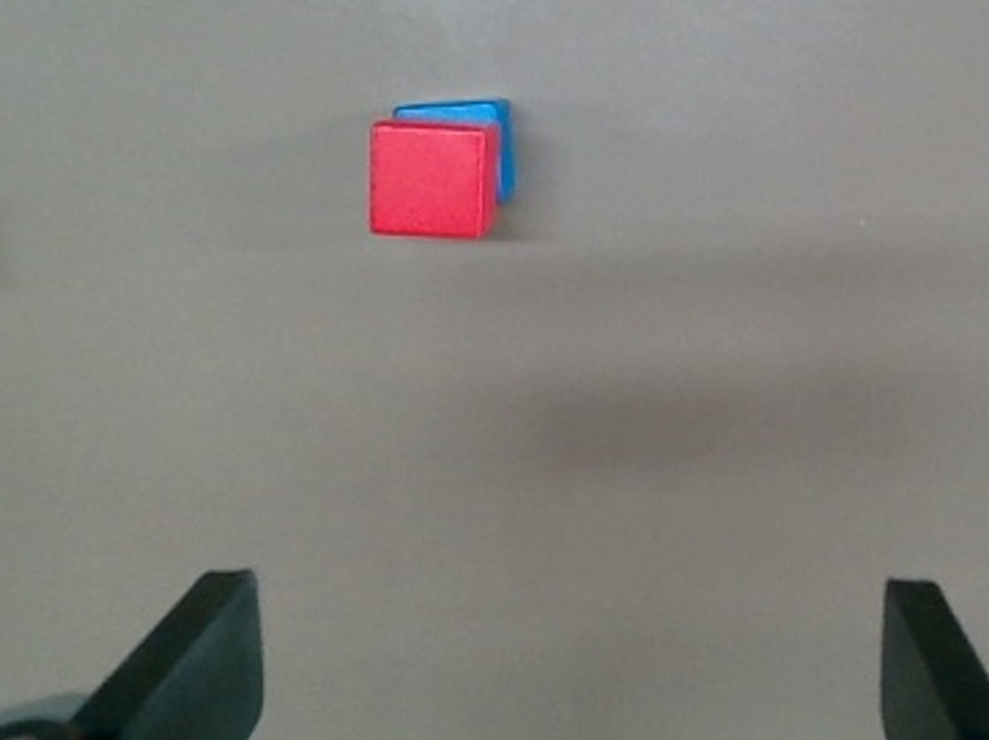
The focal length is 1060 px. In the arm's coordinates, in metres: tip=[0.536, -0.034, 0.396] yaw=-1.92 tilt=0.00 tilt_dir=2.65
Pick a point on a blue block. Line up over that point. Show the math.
Blue block: at (483, 108)
Spot straight below the gripper: (623, 238)
Error right in the picture ≈ -0.065 m
Error up in the picture ≈ 0.070 m
Picture right, in the arm's axes = (cos(yaw), sin(yaw)) = (cos(-1.92), sin(-1.92)) = (-0.342, -0.940)
Picture up, in the arm's axes = (-sin(yaw), cos(yaw)) = (0.940, -0.342)
Move = error right × picture right + error up × picture up = -0.065 × (-0.342, -0.940) + 0.070 × (0.940, -0.342) = (0.088, 0.037) m
Goal = tip + move = (0.536, -0.034) + (0.088, 0.037) = (0.624, 0.003) m
Distance to move = √(0.088² + 0.037²) = 0.095 m
Lined up before the move (within 0.02 m)? 0.095 ≥ 0.02, so no
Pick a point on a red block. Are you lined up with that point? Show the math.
Red block: at (434, 171)
Spot straight below the gripper: (623, 238)
Error right in the picture ≈ -0.079 m
Error up in the picture ≈ 0.044 m
Picture right, in the arm's axes = (cos(yaw), sin(yaw)) = (cos(-1.92), sin(-1.92)) = (-0.342, -0.940)
Picture up, in the arm's axes = (-sin(yaw), cos(yaw)) = (0.940, -0.342)
Move = error right × picture right + error up × picture up = -0.079 × (-0.342, -0.940) + 0.044 × (0.940, -0.342) = (0.068, 0.059) m
Goal = tip + move = (0.536, -0.034) + (0.068, 0.059) = (0.604, 0.025) m
Distance to move = √(0.068² + 0.059²) = 0.090 m
Lined up (within 0.02 m)? 0.090 ≥ 0.02, so no
